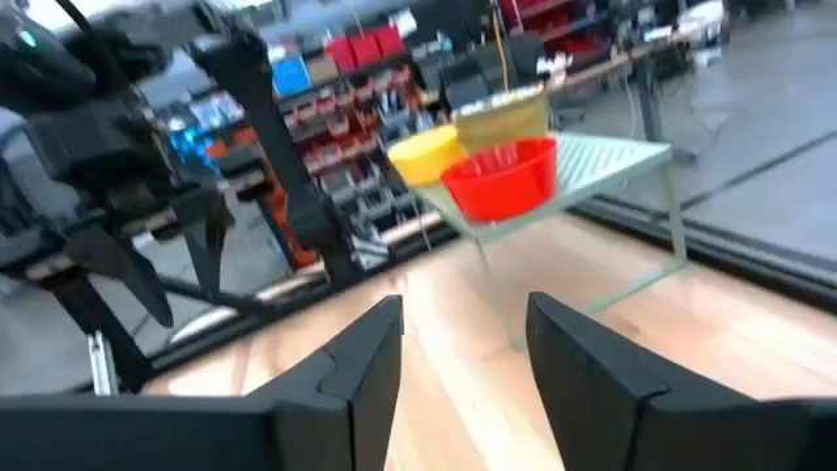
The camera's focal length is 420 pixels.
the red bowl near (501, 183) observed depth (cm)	38
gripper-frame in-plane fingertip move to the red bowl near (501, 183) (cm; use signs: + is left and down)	(-6, 3)
